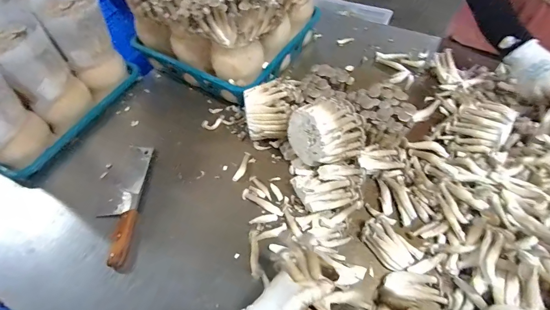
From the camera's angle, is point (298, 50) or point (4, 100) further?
point (298, 50)

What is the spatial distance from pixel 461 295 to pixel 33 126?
987 mm

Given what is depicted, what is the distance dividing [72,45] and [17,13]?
140 mm

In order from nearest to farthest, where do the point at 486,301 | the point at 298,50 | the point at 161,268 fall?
the point at 486,301 → the point at 161,268 → the point at 298,50

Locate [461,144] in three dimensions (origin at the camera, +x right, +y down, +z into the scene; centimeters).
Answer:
(43.2, -2.5, 72.8)

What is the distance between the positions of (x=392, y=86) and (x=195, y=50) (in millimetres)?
501

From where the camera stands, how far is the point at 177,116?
2.852ft

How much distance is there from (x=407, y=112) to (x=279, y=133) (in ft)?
0.957

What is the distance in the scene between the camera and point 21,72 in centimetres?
67.3

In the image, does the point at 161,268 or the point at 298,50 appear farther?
the point at 298,50

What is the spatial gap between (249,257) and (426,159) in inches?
18.12

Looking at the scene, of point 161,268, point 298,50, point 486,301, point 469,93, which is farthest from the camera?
point 298,50

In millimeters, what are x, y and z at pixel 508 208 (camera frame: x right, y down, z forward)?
(434, 99, 583)

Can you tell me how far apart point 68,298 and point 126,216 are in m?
0.178

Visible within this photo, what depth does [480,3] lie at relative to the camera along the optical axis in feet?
2.640

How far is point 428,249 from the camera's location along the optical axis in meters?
0.618

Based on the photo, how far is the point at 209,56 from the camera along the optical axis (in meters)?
0.807

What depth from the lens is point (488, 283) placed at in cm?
53.4

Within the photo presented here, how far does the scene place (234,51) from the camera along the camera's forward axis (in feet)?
2.458

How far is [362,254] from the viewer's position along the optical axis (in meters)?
0.631

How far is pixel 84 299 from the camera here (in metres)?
0.593

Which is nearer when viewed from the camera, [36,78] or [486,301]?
[486,301]

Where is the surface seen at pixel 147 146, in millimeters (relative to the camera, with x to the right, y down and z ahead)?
(-327, -21, 804)
